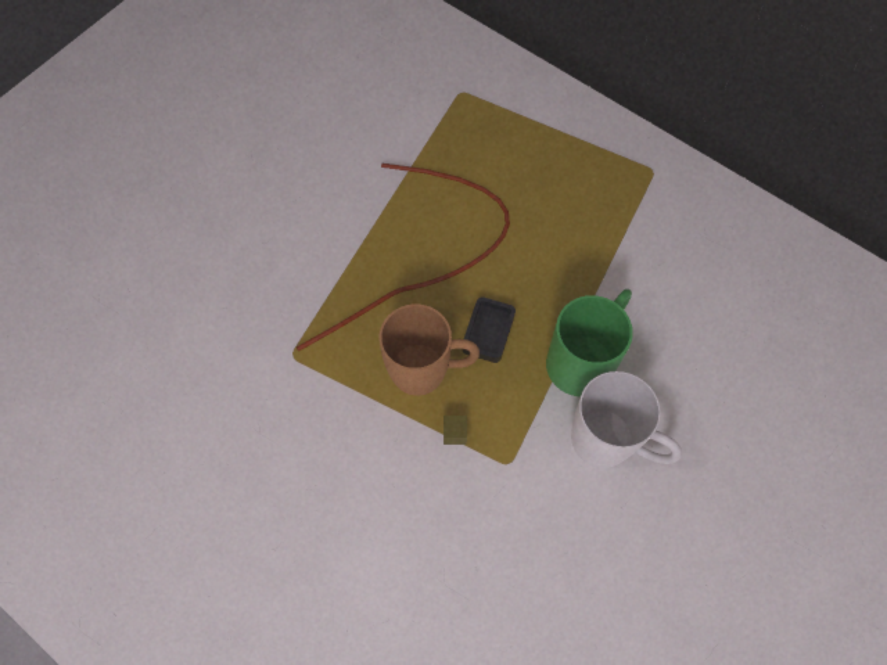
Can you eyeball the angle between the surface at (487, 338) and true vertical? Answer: 90 degrees.
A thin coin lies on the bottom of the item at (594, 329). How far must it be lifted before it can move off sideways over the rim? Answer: 9.5 centimeters.
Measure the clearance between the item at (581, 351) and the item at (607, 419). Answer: 0.9 centimeters.
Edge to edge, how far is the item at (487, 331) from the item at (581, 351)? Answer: 4.9 centimeters.
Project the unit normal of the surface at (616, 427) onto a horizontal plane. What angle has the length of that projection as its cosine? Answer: 89 degrees.
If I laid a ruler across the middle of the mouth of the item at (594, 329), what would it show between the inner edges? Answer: 7.4 centimeters.
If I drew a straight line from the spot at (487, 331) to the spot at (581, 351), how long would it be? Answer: 11.1 centimeters.
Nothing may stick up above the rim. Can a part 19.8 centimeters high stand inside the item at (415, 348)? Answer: No.
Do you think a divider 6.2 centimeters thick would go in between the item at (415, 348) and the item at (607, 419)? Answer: Yes.
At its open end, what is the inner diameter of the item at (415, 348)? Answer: 7.0 centimeters.
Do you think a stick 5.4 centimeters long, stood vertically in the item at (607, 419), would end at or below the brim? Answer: Yes.
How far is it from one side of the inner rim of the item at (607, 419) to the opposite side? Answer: 7.7 centimeters.
